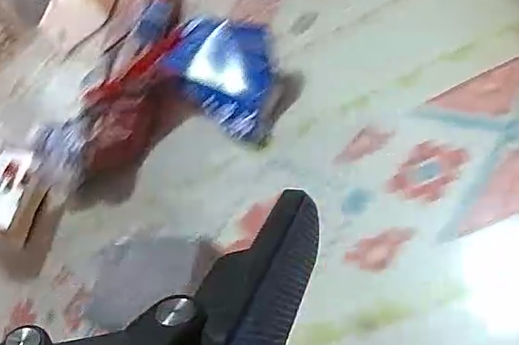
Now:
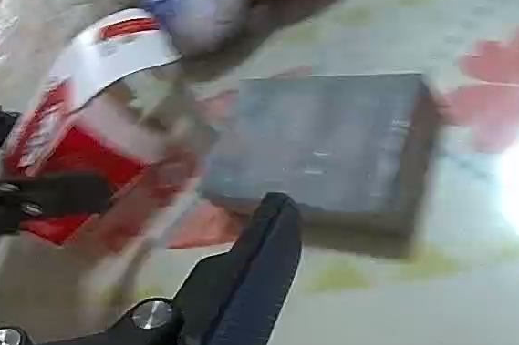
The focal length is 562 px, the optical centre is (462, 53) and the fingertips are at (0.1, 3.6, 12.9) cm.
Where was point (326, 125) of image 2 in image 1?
[146, 276]
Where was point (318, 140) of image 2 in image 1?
[141, 287]
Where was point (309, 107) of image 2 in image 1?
[138, 264]
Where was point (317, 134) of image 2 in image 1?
[141, 283]
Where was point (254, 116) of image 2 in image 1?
[101, 272]
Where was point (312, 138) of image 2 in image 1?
[138, 286]
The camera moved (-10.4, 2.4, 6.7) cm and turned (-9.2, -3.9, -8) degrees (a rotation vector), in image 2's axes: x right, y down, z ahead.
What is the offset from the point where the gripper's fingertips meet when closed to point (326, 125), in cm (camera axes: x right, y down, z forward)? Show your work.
Match in image 1: (146, 276)
Lens distortion: too large to triangulate
Estimated depth ~ 19.2 cm
Right of the camera ~ -4.8 cm
Down from the camera ~ 2.5 cm
From the fingertips = (right, down, depth) - fingertips = (-4.8, 2.5, 19.2) - (0.1, 3.6, 12.9) = (-4.9, -1.1, 6.3) cm
Between the fingers? no
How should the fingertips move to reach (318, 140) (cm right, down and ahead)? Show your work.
Match in image 1: (141, 287)
Lens distortion: too large to triangulate
Estimated depth ~ 18.9 cm
Right of the camera ~ -5.0 cm
Down from the camera ~ 3.0 cm
From the fingertips = (right, down, depth) - fingertips = (-5.0, 3.0, 18.9) - (0.1, 3.6, 12.9) = (-5.1, -0.6, 6.0) cm
Between the fingers? no
